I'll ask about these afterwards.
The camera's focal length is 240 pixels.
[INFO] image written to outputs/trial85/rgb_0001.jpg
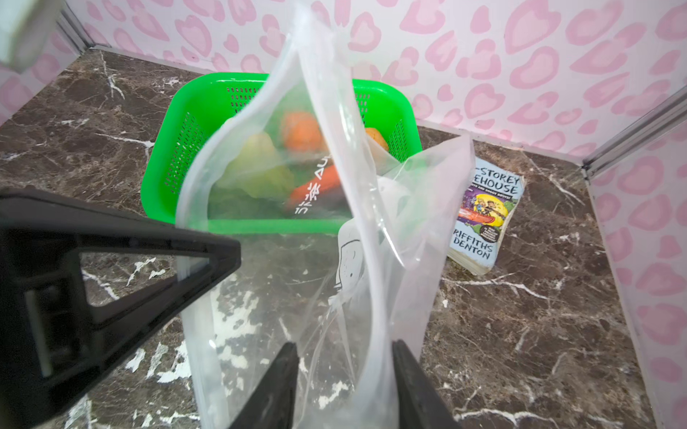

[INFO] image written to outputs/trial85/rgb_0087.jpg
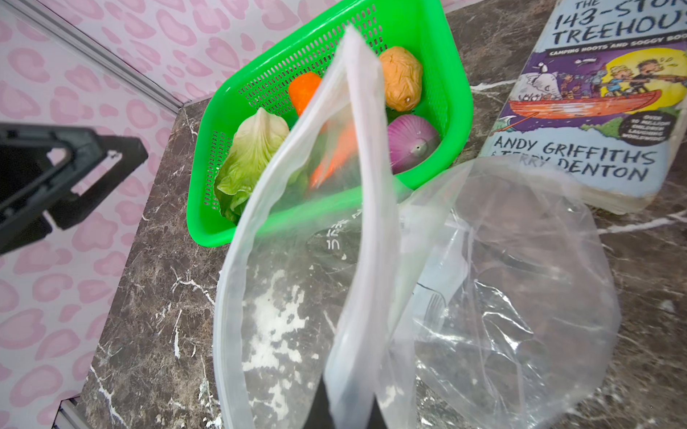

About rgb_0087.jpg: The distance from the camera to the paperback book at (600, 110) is two hundred eighteen millimetres.
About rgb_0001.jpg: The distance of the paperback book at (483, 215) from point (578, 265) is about one hundred eighty-eight millimetres.
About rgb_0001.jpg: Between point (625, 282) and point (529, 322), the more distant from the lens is point (625, 282).
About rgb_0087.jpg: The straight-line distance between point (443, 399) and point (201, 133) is four hundred sixty-nine millimetres.
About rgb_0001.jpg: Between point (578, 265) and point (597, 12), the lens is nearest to point (597, 12).
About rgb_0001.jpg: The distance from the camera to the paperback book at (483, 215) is four hundred eleven millimetres.
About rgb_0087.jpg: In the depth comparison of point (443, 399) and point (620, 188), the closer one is point (620, 188).
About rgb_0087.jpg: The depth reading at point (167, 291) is four hundred eighty-two millimetres.
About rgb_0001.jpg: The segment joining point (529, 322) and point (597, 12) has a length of four hundred forty-one millimetres.
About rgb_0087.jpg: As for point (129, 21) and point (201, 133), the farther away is point (129, 21).
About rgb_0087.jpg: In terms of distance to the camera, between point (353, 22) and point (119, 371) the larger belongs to point (119, 371).
